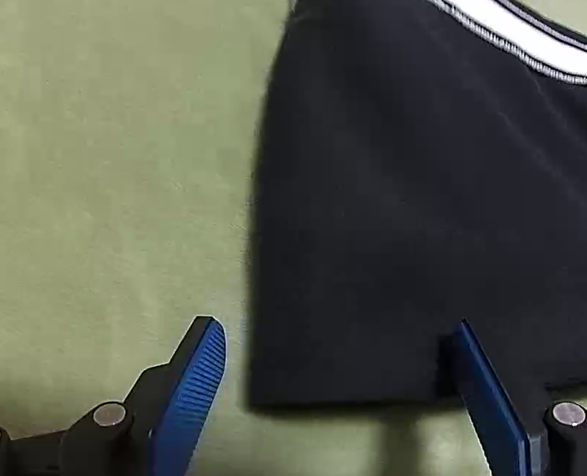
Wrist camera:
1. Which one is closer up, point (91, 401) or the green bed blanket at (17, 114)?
Should be point (91, 401).
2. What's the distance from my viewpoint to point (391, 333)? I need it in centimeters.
13.0 cm.
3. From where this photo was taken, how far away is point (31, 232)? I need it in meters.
Estimated at 0.135 m.
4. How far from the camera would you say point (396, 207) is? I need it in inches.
It's about 5.6 in away.
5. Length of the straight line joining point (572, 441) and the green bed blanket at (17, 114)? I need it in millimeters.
Roughly 204 mm.
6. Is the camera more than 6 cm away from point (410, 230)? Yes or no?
yes
